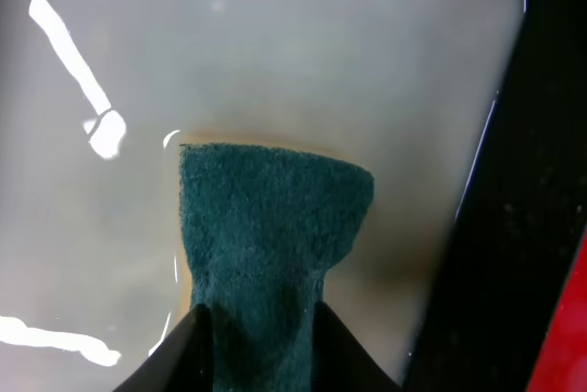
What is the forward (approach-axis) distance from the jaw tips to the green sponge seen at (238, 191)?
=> 25 mm.
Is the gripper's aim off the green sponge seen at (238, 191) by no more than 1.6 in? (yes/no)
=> Yes.
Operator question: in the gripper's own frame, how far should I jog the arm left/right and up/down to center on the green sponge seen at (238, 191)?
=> 6 mm to the left, 27 mm up.
